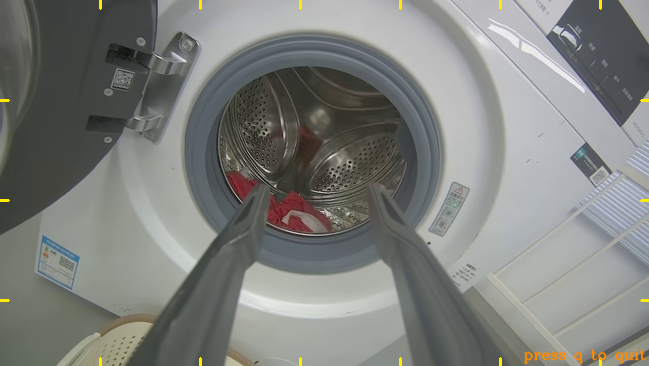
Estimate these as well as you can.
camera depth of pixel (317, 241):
455 mm
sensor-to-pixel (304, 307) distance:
435 mm
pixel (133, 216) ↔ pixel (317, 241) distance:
291 mm
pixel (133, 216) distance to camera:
358 mm
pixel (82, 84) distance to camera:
212 mm
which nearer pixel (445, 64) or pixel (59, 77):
Pixel (59, 77)
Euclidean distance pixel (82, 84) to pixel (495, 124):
423 mm
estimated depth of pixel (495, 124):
288 mm
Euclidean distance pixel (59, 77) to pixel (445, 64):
366 mm
